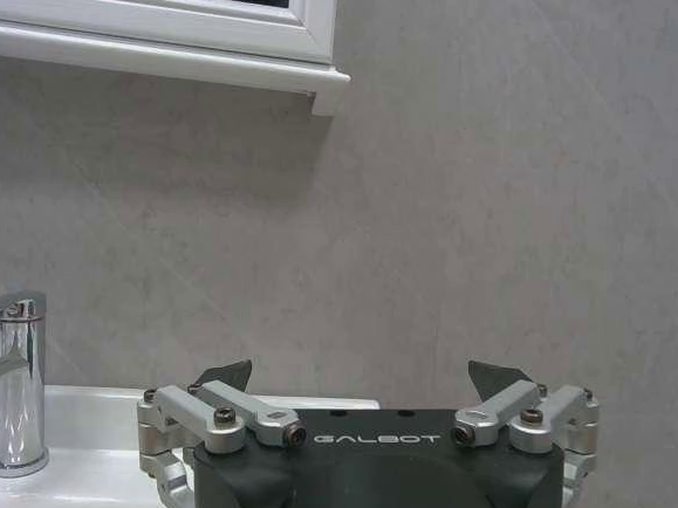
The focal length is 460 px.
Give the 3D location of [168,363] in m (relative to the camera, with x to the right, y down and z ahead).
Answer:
(-0.215, 0.137, 0.566)

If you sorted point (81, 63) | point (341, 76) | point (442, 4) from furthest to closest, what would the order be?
point (442, 4) → point (81, 63) → point (341, 76)

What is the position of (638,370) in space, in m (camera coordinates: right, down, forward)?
(0.435, 0.169, 0.652)

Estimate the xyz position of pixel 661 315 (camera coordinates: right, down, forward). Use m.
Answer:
(0.467, 0.089, 0.654)

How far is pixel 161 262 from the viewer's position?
0.561 m

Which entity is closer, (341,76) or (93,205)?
(341,76)

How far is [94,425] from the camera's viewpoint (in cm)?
52.9

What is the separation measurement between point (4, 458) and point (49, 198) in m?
0.291

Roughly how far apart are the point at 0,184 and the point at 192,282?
24.9 centimetres

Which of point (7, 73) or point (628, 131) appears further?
point (628, 131)

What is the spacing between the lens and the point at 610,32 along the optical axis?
634 mm

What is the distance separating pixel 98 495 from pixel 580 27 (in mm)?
820

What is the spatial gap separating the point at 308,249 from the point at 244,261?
0.271 ft

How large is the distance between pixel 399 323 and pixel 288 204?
0.703 ft

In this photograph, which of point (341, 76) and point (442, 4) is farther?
point (442, 4)

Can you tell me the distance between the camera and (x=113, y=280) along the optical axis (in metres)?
0.554

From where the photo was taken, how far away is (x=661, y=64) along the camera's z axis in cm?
64.5

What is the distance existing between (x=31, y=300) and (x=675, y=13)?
35.35 inches

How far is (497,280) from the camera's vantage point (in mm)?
622

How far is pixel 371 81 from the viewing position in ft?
1.936

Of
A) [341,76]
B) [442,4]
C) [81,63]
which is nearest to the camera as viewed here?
[341,76]

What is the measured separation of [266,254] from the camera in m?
0.579

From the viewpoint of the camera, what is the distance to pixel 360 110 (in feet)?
1.933
